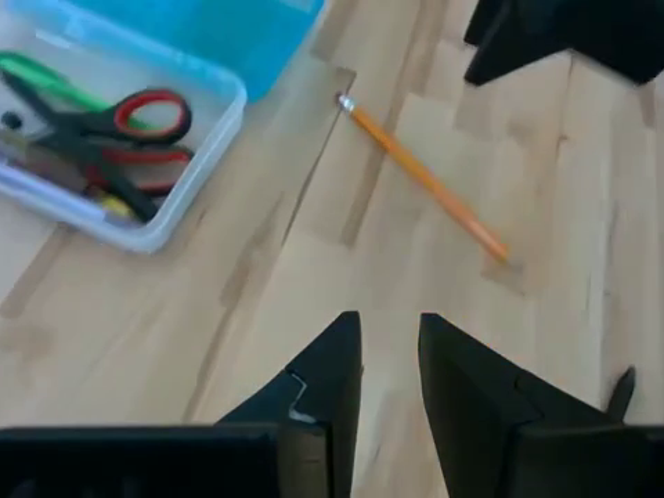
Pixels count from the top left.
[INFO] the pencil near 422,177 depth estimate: 14 inches
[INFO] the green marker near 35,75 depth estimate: 12 inches
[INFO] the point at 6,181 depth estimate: 11 inches
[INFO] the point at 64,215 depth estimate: 11 inches
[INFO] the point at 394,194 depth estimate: 13 inches
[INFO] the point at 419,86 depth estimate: 15 inches
